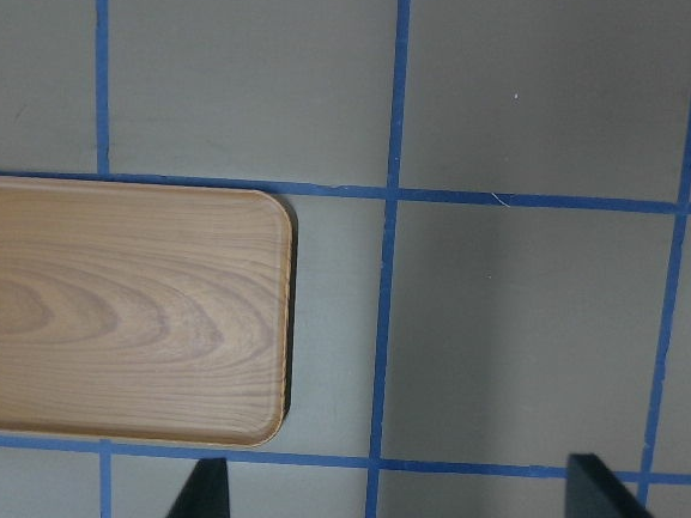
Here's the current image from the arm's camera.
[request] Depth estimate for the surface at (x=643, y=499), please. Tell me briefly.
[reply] The surface at (x=643, y=499) lies at roughly 19.5 in from the camera.
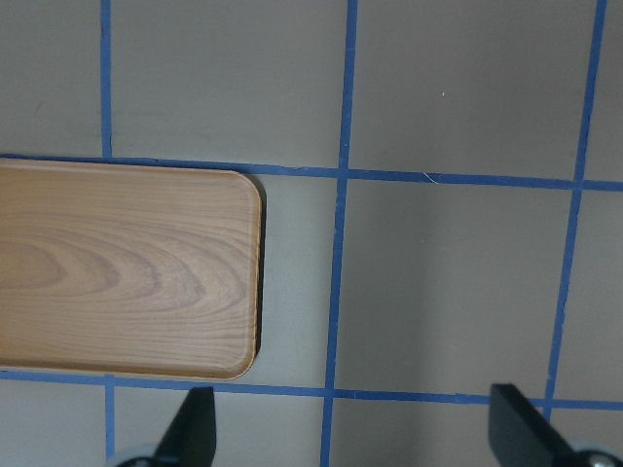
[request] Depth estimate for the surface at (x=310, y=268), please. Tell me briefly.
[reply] The surface at (x=310, y=268) lies at roughly 19.1 in from the camera.
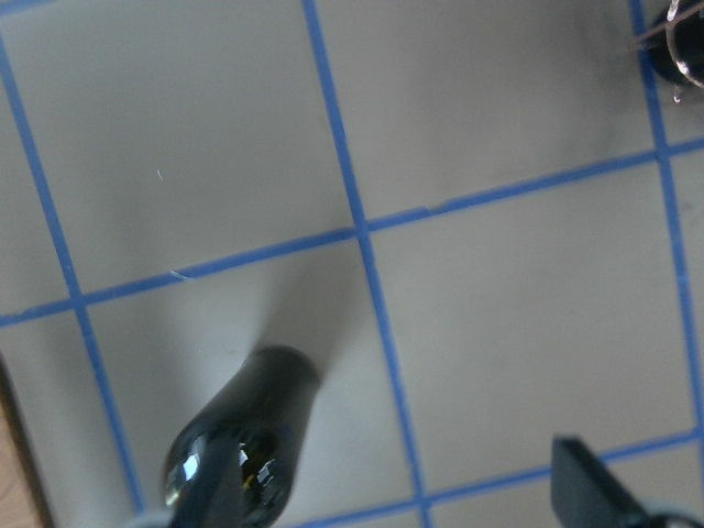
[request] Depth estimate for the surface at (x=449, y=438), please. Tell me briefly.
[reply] The surface at (x=449, y=438) lies at roughly 17.3 in from the camera.
